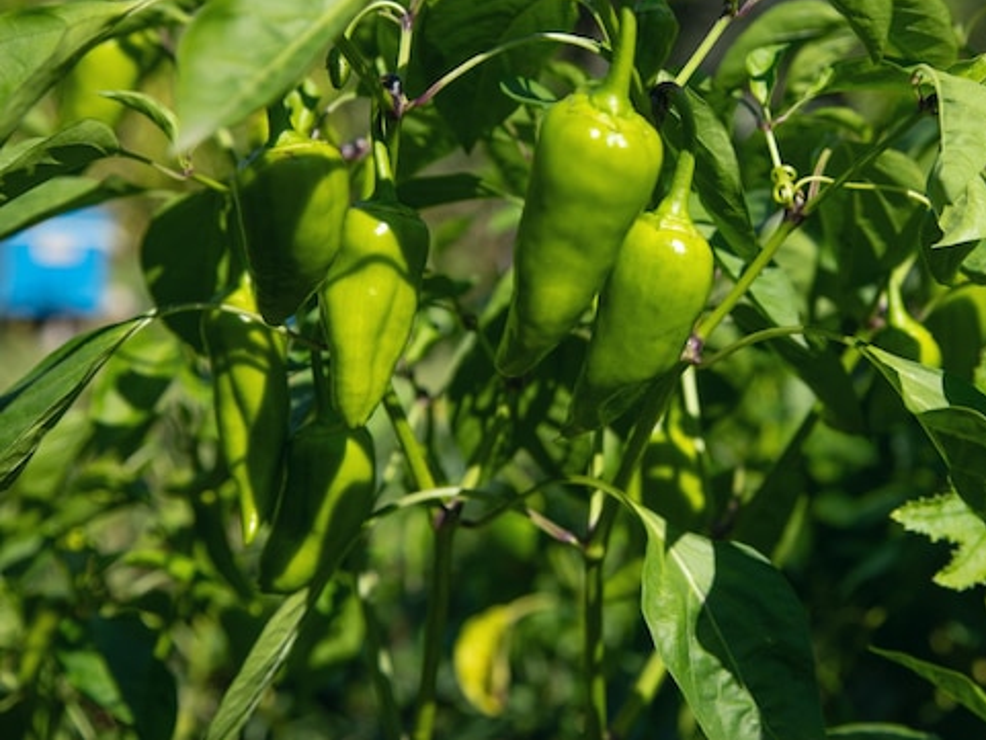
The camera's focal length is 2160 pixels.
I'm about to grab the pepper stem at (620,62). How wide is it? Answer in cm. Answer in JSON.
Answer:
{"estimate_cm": 0.7}
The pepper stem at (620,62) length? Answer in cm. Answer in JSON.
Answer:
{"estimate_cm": 3.3}
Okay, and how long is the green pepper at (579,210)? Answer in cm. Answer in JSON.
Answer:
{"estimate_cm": 12.0}
